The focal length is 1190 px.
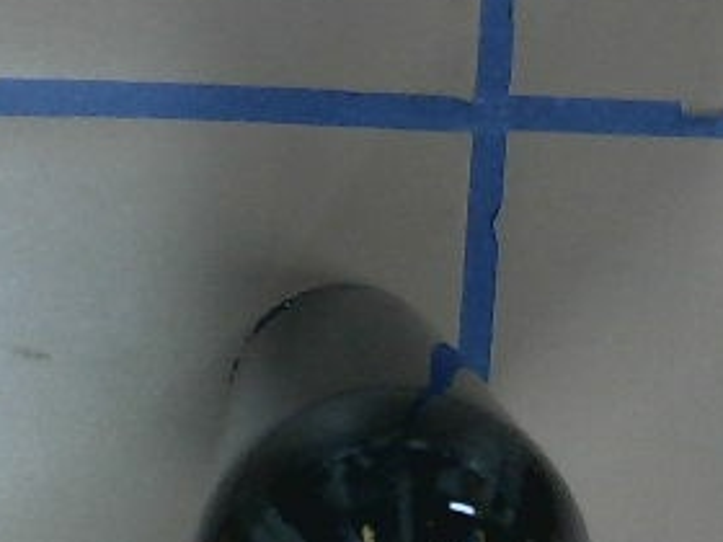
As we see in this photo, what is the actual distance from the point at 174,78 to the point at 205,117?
13mm

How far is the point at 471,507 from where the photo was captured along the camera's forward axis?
0.191 metres

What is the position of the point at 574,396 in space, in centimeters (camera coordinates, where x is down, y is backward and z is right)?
(3.8, -35.7, 6.4)

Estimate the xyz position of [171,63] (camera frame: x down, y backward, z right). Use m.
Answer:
(-0.057, -0.338, -0.053)

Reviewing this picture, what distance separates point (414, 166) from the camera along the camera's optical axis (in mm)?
345

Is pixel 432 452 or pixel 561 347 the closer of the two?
pixel 432 452

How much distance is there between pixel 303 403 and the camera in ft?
0.732

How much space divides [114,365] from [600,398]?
145mm

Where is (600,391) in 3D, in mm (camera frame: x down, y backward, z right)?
(36, -357, 72)

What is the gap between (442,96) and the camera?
1.125 ft

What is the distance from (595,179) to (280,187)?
0.297 ft

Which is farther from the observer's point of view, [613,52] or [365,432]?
[613,52]

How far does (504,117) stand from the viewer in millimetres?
345

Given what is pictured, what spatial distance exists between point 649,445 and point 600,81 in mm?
109

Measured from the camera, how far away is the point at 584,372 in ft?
1.169

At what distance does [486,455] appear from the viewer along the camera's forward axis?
20.0 centimetres

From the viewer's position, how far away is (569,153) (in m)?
0.347

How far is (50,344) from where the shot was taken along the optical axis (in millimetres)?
347

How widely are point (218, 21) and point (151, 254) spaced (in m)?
0.067

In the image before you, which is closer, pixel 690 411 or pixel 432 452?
pixel 432 452

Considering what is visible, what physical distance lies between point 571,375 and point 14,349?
0.540 ft
